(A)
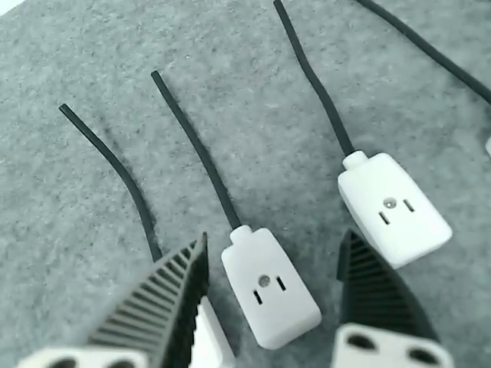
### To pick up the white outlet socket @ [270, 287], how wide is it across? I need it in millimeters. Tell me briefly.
About 30 mm across.

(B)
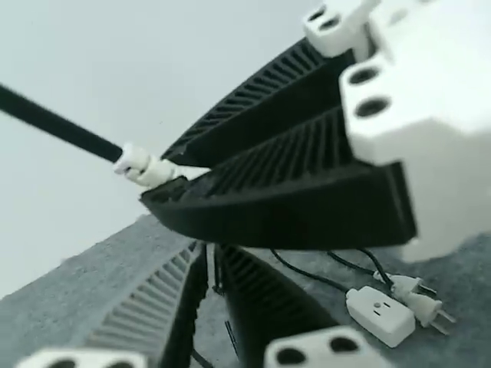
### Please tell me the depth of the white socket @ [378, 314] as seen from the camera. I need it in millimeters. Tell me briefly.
Roughly 287 mm from the viewpoint.

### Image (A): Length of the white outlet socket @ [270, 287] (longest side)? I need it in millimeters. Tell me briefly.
Estimated 58 mm.

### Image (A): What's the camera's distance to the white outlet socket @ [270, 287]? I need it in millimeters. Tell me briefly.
Estimated at 157 mm.

